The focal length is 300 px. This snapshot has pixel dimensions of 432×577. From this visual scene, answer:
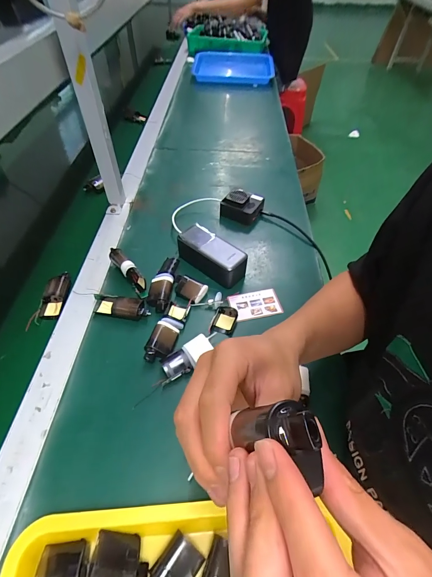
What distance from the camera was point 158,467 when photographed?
1.169 feet

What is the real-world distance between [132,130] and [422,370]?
112.6cm

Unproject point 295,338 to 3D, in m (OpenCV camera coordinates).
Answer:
(0.070, 0.044, 0.264)

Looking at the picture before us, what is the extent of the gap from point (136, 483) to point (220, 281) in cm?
33.2

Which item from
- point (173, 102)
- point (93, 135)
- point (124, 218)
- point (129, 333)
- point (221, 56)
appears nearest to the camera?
point (129, 333)

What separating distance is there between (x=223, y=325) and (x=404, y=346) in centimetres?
27.5

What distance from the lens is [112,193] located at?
65.4cm

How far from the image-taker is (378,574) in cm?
11.0

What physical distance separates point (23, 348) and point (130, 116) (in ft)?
2.650

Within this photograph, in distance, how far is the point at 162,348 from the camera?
17.03 inches

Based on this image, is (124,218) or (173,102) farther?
(173,102)

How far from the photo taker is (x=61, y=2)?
431 millimetres

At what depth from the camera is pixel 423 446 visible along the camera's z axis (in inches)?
9.24

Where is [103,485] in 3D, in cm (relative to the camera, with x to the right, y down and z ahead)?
(-12.9, 22.6, 34.3)

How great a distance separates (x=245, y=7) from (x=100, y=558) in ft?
7.785

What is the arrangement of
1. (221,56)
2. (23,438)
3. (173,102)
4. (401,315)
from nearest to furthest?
(401,315) → (23,438) → (173,102) → (221,56)

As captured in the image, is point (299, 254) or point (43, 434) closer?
point (43, 434)

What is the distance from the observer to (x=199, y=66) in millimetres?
1317

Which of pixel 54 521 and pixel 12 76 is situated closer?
pixel 54 521

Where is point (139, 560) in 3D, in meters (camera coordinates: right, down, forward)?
(-0.077, 0.275, 0.303)

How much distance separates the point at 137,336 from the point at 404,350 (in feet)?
1.189

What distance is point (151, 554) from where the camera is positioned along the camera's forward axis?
0.305 m

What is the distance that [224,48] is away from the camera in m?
1.433
